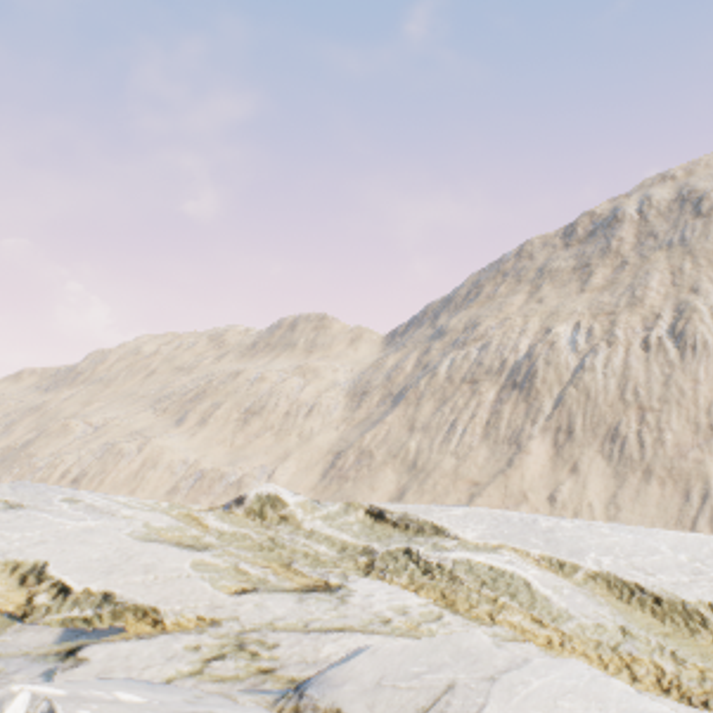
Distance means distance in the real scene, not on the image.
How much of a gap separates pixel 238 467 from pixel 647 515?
39450mm

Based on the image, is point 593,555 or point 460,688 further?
point 593,555

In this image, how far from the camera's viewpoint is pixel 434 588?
1426 centimetres

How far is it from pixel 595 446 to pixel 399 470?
16480 mm

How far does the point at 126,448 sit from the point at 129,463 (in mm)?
3054

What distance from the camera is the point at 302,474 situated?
6877 centimetres

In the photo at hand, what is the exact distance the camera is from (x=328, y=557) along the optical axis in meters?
15.3

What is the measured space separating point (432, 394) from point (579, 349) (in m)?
14.8

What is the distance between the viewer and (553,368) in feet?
207

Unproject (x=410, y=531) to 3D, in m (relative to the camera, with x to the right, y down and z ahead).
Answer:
(1.23, 3.66, 16.07)

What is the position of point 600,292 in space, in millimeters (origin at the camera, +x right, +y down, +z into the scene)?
(24726, -6371, 73658)

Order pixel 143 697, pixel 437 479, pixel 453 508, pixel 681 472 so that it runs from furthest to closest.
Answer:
pixel 437 479 > pixel 681 472 > pixel 453 508 > pixel 143 697

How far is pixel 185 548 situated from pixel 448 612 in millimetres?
4924

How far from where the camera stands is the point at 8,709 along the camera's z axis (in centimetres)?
662

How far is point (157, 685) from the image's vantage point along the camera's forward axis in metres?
8.25

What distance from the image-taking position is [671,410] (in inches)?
2053

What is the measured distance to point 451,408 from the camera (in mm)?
66741

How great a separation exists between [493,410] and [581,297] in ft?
64.9

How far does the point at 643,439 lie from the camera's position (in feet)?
167

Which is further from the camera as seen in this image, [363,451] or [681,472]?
[363,451]

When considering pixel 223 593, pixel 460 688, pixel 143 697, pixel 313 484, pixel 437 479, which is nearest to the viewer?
pixel 143 697

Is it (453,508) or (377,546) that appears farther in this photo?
(453,508)

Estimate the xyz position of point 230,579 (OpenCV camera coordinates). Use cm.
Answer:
(-205, 377, 1343)
